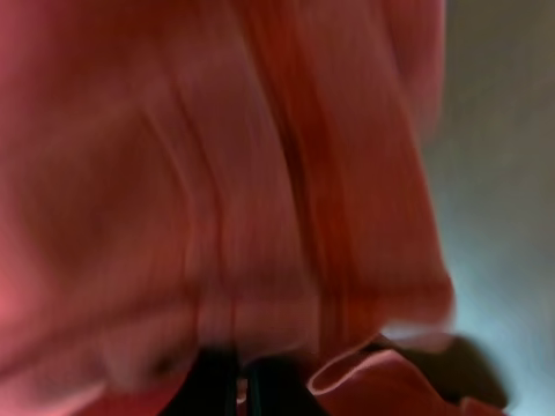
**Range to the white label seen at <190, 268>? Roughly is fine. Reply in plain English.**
I can't see the white label here.

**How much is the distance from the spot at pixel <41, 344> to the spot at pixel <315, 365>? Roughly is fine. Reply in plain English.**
Measured point to point, the spot at pixel <41, 344> and the spot at pixel <315, 365> are 71mm apart.

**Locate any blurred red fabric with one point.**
<163, 173>

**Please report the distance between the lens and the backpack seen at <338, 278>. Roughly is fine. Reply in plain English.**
The camera can't see the backpack from here.

